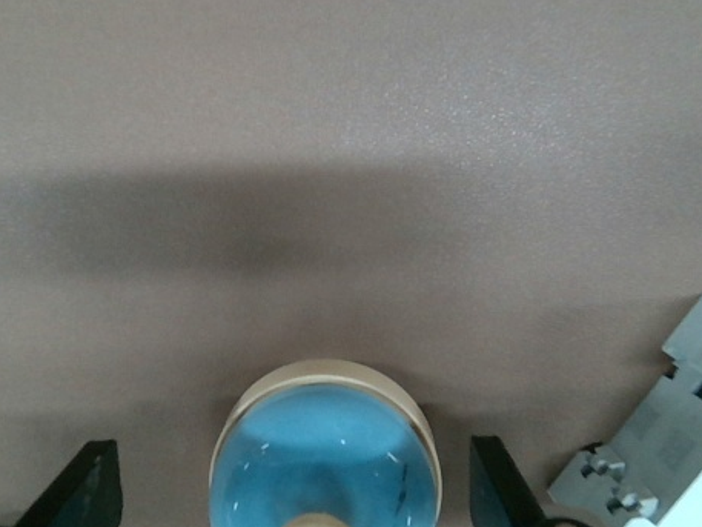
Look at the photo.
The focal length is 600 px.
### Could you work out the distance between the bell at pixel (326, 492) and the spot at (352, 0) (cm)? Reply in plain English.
It's about 12.4 centimetres.

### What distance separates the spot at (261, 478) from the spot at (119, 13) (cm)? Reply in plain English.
My estimate is 12.7 centimetres.

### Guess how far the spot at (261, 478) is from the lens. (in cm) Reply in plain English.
Close to 14.1 centimetres.

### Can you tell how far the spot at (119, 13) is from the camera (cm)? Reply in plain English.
Roughly 15.7 centimetres from the viewpoint.

